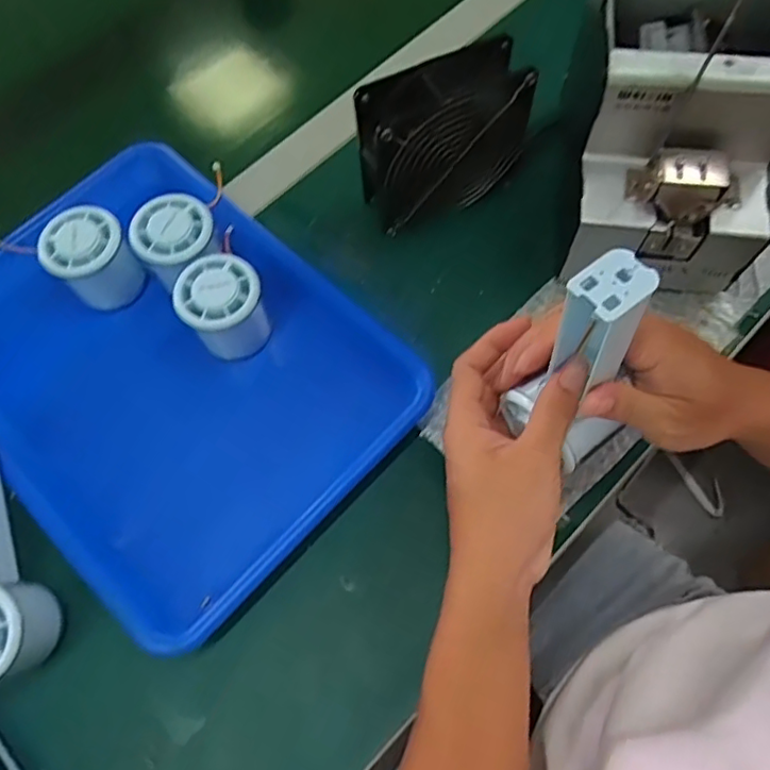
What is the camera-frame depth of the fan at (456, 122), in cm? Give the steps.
Edge pixels: (358, 148), (537, 80)
True size across the view ≈ 14.0 cm
Apparent size = √((537 − 358)² + (148 − 80)²) = 191 px
Focal length ≈ 640 px
Depth = focal length × true size ÷ apparent size = 640 × 14.0 ÷ 191 = 46.9 cm
